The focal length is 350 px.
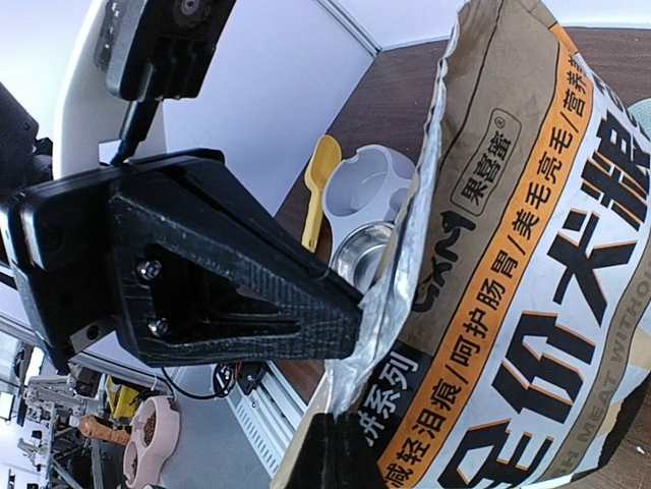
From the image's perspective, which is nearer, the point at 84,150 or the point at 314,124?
the point at 84,150

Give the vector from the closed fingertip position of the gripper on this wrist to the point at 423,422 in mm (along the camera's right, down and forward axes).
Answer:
(33, 13, 23)

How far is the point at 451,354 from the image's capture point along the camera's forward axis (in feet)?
0.398

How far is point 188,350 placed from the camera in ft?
0.338

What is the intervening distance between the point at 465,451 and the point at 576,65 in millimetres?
177

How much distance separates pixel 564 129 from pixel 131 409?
1.132 m

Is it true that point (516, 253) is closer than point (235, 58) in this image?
Yes

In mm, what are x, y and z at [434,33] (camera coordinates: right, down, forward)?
(227, -458, 639)

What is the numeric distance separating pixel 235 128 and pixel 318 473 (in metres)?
0.738

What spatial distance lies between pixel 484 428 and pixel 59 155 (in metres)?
0.191

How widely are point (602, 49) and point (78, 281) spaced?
609 millimetres

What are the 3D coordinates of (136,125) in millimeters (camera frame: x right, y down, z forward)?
(-70, -42, 106)

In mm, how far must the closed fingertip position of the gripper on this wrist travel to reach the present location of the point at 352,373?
18

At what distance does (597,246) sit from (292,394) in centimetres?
45.9

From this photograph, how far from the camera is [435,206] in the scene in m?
0.119

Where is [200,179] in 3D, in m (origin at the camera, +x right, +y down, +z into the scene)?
(-0.044, -0.021, 0.110)

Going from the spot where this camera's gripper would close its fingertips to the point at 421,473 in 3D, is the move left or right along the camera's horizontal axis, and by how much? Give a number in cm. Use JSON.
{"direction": "right", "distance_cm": 3.4}

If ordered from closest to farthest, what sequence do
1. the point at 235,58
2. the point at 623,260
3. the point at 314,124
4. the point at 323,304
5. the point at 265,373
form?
the point at 323,304
the point at 623,260
the point at 265,373
the point at 235,58
the point at 314,124

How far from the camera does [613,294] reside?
0.118 m

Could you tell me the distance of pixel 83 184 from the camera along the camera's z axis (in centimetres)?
8.3

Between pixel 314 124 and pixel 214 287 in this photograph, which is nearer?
pixel 214 287

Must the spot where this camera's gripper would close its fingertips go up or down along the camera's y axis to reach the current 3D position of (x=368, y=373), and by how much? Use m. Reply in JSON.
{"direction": "up", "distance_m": 0.017}

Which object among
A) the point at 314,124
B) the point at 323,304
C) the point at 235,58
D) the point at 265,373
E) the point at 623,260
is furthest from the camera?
the point at 314,124

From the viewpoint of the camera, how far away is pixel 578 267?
0.396 ft

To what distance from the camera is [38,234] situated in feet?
0.232

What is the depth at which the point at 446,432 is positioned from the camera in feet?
0.376

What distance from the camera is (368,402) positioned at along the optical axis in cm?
11.7
